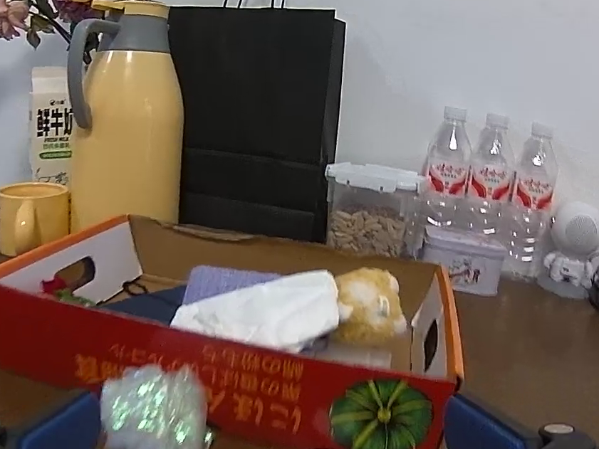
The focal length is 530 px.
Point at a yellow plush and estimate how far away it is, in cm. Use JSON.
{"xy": [369, 300], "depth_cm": 34.2}
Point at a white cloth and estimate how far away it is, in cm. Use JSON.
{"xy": [266, 307], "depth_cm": 34.4}
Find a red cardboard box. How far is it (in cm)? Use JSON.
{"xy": [216, 382], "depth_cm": 30.7}
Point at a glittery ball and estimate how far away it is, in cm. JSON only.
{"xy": [152, 414], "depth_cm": 26.4}
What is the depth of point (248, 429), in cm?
31.4
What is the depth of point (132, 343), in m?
0.31
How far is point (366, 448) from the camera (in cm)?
29.7
